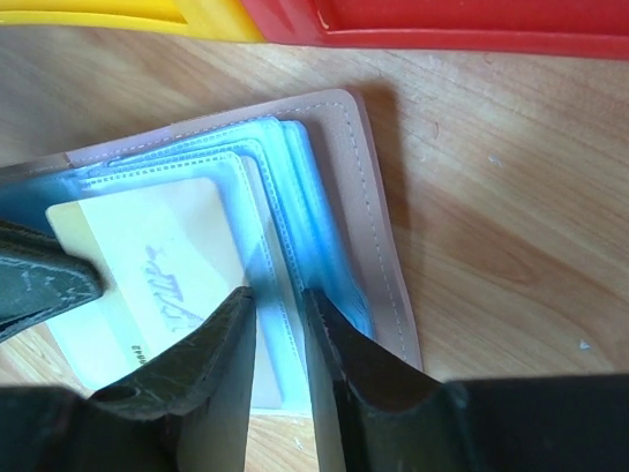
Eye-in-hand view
depth at the spot at (283, 7) (cm): 8.8
the spot at (570, 329) vs the spot at (22, 154) nearer: spot at (570, 329)
estimated depth of the spot at (369, 121) (cm): 12.8
the spot at (411, 239) camera distance (cm): 13.4
distance between the spot at (283, 7) and the spot at (411, 239) (cm): 7.0
dist the spot at (449, 124) to the spot at (22, 154) (cm): 18.0
the spot at (594, 362) distance from lens (cm): 12.2
